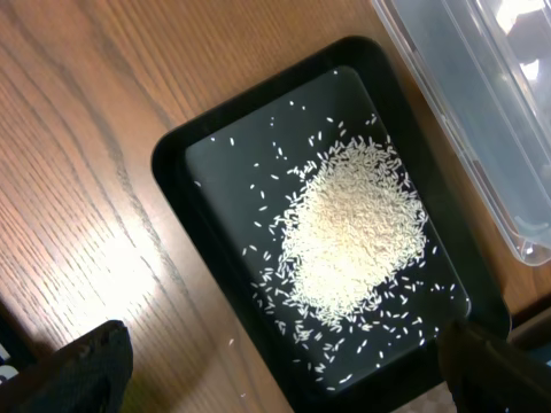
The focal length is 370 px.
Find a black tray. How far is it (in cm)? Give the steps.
Location: (340, 86)
Edge pixels: (228, 299), (444, 183)
Size in pixels = √((444 - 228)² + (299 - 183)²) = 245 px
Actual size ≈ 19.7 cm
Depth = focal length × actual size / size in pixels = 370 × 19.7 / 245 = 29.8 cm
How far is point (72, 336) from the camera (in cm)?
30.5
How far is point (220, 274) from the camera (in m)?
0.30
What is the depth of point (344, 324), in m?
0.32
